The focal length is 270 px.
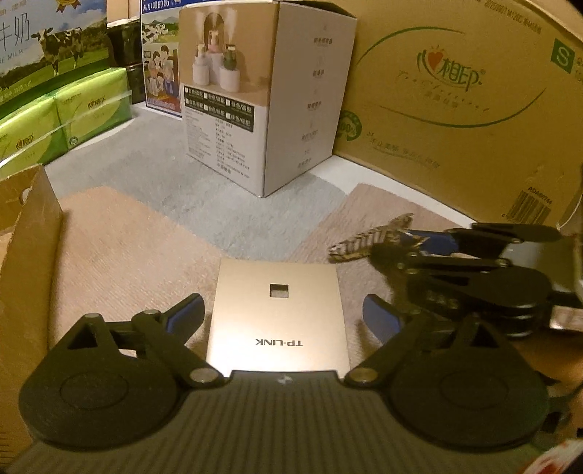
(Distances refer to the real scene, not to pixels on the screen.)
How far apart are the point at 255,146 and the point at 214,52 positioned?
0.319 ft

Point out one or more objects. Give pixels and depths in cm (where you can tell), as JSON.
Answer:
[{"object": "gold TP-LINK panel", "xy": [277, 313]}, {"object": "pink mat", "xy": [120, 248], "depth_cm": 20.1}]

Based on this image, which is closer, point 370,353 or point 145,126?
point 370,353

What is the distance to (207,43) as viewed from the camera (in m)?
0.20

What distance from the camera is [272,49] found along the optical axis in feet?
0.55

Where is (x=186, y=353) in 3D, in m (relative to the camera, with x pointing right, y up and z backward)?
(-0.028, -0.035, -0.069)

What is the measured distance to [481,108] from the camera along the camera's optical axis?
8.16 inches

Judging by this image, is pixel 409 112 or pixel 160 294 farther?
pixel 409 112

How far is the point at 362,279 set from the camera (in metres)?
0.21

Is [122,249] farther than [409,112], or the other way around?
[409,112]

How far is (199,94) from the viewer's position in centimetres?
24.0

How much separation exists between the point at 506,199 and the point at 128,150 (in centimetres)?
48.6

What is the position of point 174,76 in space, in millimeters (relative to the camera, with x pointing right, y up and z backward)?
(-171, 241, -349)

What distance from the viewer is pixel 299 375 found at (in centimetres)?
6.1

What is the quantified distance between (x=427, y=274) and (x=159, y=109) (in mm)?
476

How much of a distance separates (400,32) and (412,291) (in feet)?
0.84

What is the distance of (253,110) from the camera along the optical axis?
20.8 cm

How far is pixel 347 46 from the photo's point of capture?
233 millimetres
